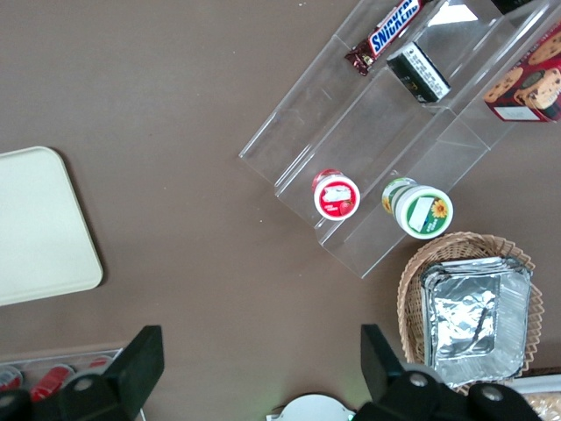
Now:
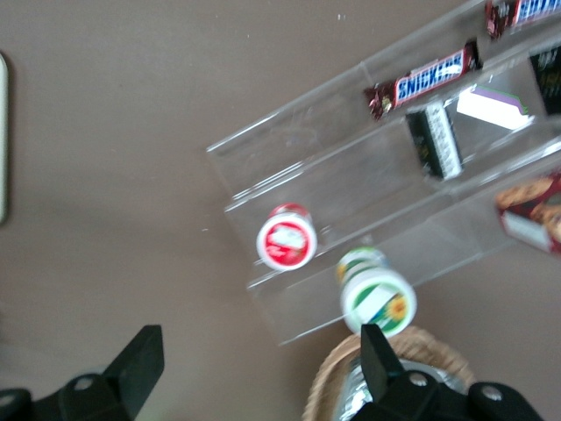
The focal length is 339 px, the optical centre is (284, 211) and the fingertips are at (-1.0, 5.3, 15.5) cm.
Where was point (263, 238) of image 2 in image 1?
[318, 202]
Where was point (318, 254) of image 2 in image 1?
[362, 200]
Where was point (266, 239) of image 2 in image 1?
[321, 201]
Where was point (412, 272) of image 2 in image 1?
[440, 183]
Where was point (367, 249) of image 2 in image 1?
[399, 180]
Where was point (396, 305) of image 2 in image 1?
[438, 206]
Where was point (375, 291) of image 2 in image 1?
[418, 203]
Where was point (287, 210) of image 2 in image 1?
[324, 175]
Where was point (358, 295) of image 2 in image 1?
[407, 211]
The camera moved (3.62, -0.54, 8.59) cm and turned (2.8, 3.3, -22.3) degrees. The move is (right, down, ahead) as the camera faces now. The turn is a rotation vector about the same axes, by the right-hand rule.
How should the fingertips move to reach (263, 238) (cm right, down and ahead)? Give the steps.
In image 1: (318, 202)
Lens distortion: small
Without the rotation = (318, 202) rotated by (-2.8, -3.3, 22.3) degrees = (297, 228)
Disparity in x = 297 - 263 = 34 px
Pixels from centre = 297 - 284 = 13 px
Depth = (focal length × move right - pixels from centre × move ahead) / disparity = (339 × 3.62 - 13 × 8.59) / 34 = (1227.18 - 111.67) / 34 = 1115.51 / 34 = 32.8 cm
Right of the camera = (x - centre x) × depth / focal length = (263 - 284) × 32.8 / 339 = -2.0 cm
Down from the camera = (y - centre y) × depth / focal length = (238 - 211) × 32.8 / 339 = 2.6 cm
Offset = (right, down, depth) - fingertips = (-2.0, 2.6, 32.8) - (-1.0, 5.3, 15.5) = (-1.0, -2.7, 17.3) cm
Between the fingers? no
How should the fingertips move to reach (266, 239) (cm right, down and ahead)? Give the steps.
In image 1: (321, 201)
Lens distortion: small
Without the rotation = (321, 201) rotated by (-2.8, -3.3, 22.3) degrees = (300, 228)
Disparity in x = 300 - 266 = 34 px
Pixels from centre = 300 - 284 = 16 px
Depth = (focal length × move right - pixels from centre × move ahead) / disparity = (339 × 3.62 - 16 × 8.59) / 34 = (1227.18 - 137.44) / 34 = 1089.74 / 34 = 32.1 cm
Right of the camera = (x - centre x) × depth / focal length = (266 - 284) × 32.1 / 339 = -1.7 cm
Down from the camera = (y - centre y) × depth / focal length = (239 - 211) × 32.1 / 339 = 2.7 cm
Offset = (right, down, depth) - fingertips = (-1.7, 2.7, 32.1) - (-1.0, 5.3, 15.5) = (-0.7, -2.6, 16.6) cm
Between the fingers? no
